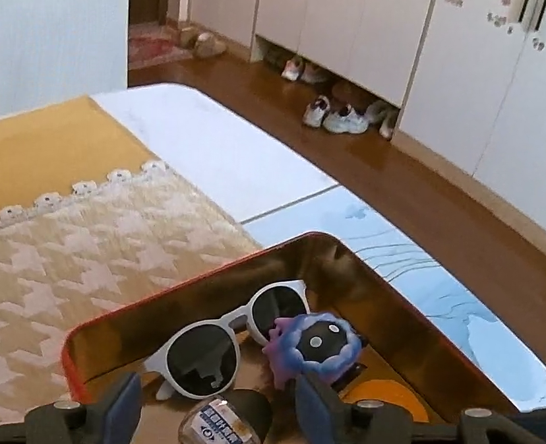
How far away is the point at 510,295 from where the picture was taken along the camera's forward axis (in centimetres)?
154.1

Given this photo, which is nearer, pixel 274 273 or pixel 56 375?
pixel 56 375

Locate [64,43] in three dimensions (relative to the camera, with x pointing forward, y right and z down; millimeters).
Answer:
(1140, -524, -474)

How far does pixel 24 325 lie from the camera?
288 mm

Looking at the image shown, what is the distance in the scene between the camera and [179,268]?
1.161ft

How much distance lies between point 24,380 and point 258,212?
239mm

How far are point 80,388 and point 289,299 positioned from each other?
151 mm

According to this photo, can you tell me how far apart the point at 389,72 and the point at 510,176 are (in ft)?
2.239

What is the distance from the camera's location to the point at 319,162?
1.957 metres

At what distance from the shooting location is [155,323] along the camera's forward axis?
25.9 cm

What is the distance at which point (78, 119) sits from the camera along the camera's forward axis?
0.495 metres

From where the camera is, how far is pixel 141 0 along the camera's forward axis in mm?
2793

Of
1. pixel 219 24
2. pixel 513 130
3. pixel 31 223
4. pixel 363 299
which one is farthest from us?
pixel 219 24

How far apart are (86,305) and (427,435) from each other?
26.9 centimetres

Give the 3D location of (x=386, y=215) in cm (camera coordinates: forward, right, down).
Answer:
(175.1, 41.0, -2.7)

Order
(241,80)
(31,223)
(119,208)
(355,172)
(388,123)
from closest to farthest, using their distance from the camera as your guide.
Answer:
(31,223), (119,208), (355,172), (388,123), (241,80)

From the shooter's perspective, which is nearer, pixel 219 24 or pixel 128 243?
pixel 128 243

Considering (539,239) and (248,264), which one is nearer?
(248,264)

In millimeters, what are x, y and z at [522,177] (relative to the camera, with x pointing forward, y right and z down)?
(1740, 971, -188)

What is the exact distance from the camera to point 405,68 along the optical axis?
1980 millimetres

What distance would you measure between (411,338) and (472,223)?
66.34 inches

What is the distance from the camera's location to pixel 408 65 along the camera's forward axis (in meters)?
1.970

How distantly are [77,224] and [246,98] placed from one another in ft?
6.660
